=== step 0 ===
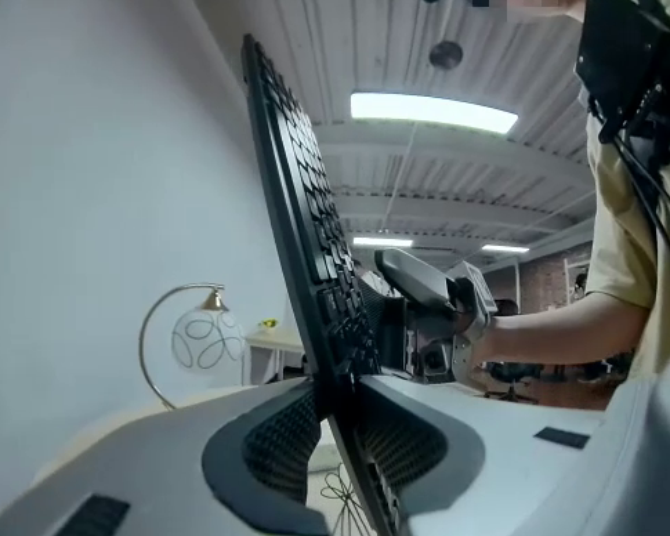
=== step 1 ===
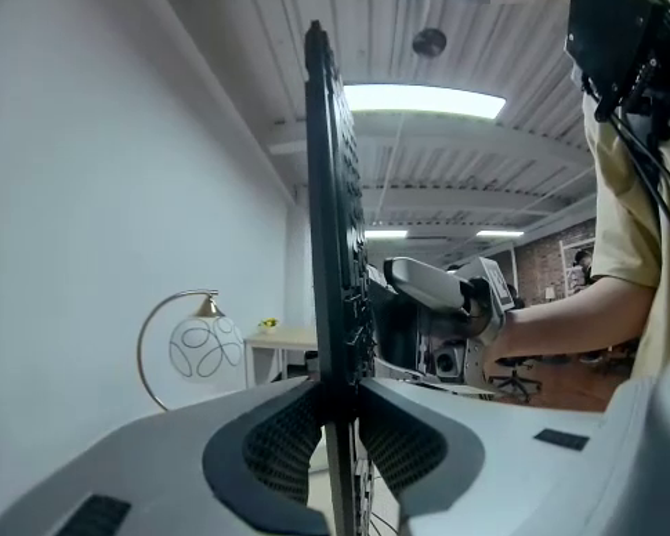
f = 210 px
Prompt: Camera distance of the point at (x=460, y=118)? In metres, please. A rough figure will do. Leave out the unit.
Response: 1.8

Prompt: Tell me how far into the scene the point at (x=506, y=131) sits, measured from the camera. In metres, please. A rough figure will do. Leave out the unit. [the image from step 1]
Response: 1.8

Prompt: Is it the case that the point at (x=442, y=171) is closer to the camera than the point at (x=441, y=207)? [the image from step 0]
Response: Yes.

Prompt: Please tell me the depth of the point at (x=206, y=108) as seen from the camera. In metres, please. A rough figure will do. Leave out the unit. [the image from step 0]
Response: 1.0

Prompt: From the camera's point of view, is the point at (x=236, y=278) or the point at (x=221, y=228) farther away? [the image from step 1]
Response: point at (x=236, y=278)

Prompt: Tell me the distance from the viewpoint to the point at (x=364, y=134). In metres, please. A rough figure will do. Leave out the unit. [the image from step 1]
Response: 1.8

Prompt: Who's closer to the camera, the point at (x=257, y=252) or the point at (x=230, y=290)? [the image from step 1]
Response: point at (x=230, y=290)

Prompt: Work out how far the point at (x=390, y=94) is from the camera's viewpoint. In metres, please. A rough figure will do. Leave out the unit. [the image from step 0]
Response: 1.0

